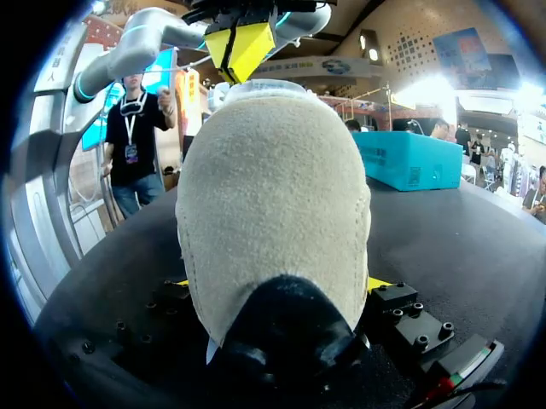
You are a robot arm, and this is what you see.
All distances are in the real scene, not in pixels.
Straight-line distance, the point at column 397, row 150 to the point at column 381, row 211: 200 mm.
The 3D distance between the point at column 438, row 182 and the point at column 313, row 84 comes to 6699 mm.
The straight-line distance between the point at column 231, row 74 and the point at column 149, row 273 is 199 mm.
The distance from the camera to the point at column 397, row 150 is 350 mm.
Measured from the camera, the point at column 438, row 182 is 358 mm away.
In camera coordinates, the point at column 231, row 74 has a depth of 76 mm.
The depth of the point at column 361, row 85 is 4775 mm.
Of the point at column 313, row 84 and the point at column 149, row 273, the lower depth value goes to the point at column 149, row 273.
